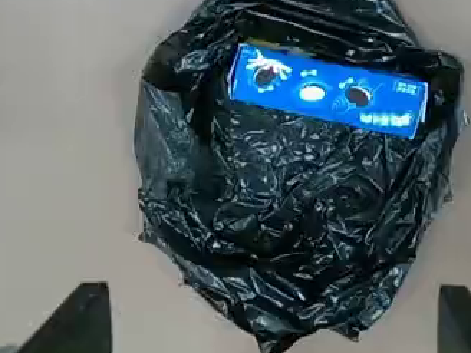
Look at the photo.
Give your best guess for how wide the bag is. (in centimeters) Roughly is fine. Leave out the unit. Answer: 32
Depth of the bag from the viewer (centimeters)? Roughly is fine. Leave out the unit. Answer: 60
